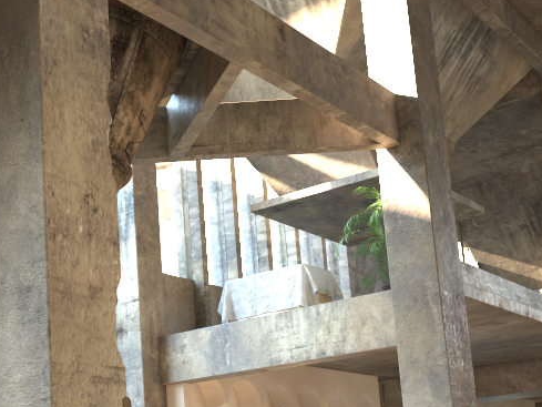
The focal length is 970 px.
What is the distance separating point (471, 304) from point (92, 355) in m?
8.02

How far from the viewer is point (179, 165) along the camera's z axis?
5363 cm

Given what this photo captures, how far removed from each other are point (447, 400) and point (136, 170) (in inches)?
239

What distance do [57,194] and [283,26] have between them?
522cm

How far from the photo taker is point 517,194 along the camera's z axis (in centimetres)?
2407

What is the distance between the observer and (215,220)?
5531 cm

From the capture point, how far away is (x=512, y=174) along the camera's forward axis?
2379 cm

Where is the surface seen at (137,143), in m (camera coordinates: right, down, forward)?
(-1.36, -0.60, 9.97)

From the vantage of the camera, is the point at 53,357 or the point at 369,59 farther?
the point at 369,59

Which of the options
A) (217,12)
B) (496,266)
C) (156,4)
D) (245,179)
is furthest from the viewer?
(245,179)

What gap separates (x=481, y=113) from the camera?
736 inches

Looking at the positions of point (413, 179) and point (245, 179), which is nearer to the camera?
point (413, 179)

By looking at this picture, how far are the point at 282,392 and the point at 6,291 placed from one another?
11.2 meters

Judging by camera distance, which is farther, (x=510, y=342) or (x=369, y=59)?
(x=510, y=342)

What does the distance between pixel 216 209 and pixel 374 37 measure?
42.4 m

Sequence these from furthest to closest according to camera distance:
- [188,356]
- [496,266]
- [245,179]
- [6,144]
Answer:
[245,179], [496,266], [188,356], [6,144]

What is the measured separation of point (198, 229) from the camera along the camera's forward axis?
614 inches

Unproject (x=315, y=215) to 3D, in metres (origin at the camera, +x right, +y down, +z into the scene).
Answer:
(0.72, 0.22, 16.39)

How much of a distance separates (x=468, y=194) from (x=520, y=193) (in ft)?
3.97

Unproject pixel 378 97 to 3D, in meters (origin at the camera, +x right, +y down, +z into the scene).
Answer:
(1.26, -1.24, 11.96)

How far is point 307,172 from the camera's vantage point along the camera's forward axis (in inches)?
623

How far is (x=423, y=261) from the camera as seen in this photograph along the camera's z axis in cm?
1170

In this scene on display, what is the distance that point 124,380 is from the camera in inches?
224
